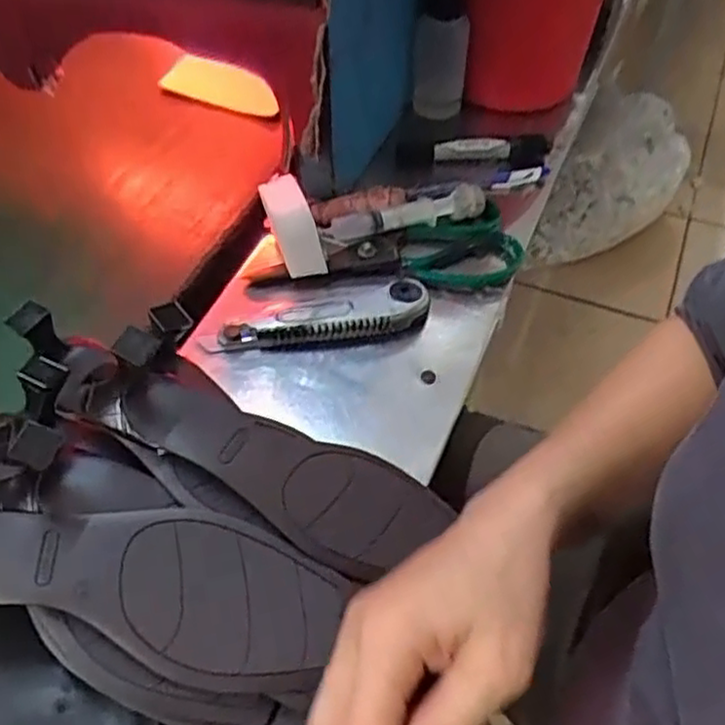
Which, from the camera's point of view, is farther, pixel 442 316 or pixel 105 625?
pixel 442 316

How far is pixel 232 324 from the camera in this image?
510mm

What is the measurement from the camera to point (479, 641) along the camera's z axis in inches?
10.75

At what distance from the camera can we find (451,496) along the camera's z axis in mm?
466

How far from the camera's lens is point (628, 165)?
171.8cm

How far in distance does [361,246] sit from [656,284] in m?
1.492

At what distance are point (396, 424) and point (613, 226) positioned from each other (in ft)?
4.793

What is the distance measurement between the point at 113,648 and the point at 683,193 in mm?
2055

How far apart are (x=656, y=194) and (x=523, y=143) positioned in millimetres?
1169

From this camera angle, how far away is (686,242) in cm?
192.9

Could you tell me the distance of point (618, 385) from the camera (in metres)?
0.402

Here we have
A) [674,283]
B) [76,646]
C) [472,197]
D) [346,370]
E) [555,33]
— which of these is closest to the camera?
[76,646]

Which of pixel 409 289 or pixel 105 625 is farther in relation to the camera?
pixel 409 289

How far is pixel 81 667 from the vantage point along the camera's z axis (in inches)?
13.42

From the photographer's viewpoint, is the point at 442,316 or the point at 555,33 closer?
the point at 442,316

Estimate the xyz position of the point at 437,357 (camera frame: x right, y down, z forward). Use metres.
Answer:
(0.053, -0.004, 0.523)

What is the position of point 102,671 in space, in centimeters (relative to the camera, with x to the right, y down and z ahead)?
(-12.0, 14.4, 34.0)

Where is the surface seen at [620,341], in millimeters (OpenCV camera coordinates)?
(673, -55, 1913)

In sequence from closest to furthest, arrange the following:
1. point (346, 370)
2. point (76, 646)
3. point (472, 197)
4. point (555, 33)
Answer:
point (76, 646) → point (346, 370) → point (472, 197) → point (555, 33)

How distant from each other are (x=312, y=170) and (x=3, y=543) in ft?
1.145

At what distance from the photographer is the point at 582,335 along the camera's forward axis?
5.999 feet

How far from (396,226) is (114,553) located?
1.081 ft

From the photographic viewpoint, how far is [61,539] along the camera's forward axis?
0.358 m
